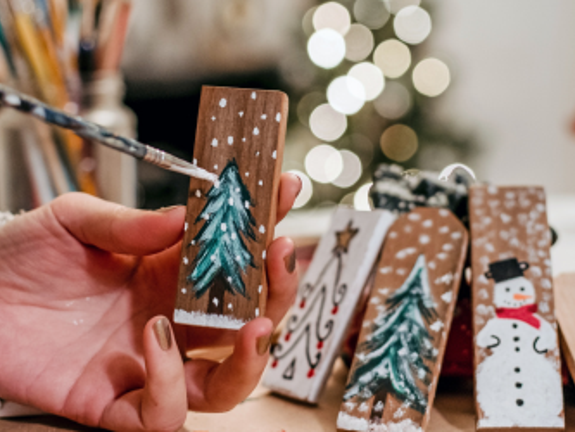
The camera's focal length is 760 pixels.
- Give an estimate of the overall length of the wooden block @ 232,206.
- ~3.2 inches
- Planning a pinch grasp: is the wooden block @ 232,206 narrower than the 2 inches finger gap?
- yes
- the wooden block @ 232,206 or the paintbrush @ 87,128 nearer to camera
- the paintbrush
